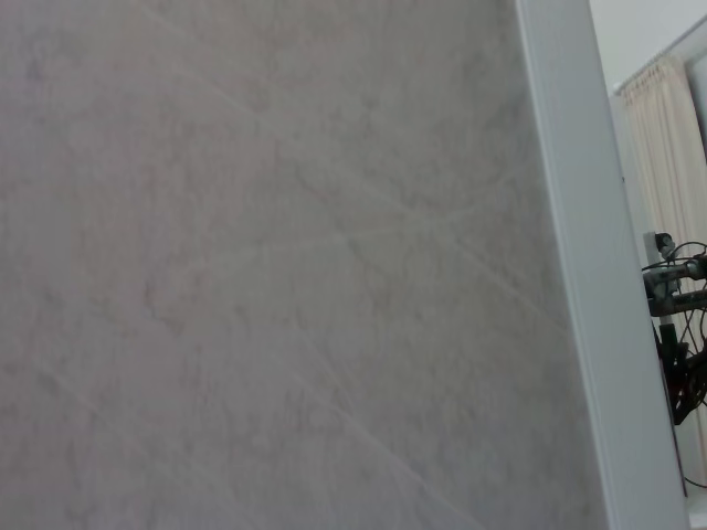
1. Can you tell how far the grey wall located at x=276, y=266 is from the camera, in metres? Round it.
about 0.49 m
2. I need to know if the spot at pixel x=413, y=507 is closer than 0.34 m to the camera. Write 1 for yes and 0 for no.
0
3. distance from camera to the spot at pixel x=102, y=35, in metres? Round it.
about 0.51 m
